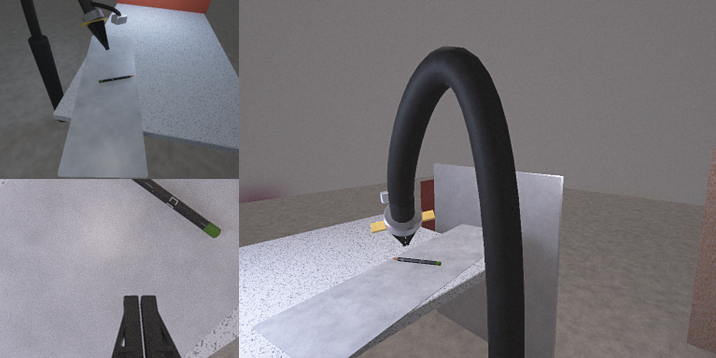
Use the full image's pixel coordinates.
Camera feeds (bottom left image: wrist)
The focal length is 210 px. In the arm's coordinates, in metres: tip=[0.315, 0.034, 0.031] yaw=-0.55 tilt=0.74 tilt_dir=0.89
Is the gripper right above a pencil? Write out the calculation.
Pencil: pixel (154, 188)
Going straight down, the gripper lands at: (117, 275)
Gap right in the picture ≈ 0.030 m
Gap up in the picture ≈ 0.075 m
Picture right, in the arm's axes = (cos(yaw), sin(yaw)) = (cos(-0.55), sin(-0.55)) = (0.853, -0.523)
Picture up, in the arm's axes = (-sin(yaw), cos(yaw)) = (0.523, 0.853)
Move = gap right × picture right + gap up × picture up = 0.030 × (0.853, -0.523) + 0.075 × (0.523, 0.853) = (0.065, 0.048) m
Target = tip + move = (0.315, 0.034) + (0.065, 0.048) = (0.380, 0.082) m
Length of the move = √(0.065² + 0.048²) = 0.081 m
Lined up (within 0.02 m)? 0.081 ≥ 0.02, so no
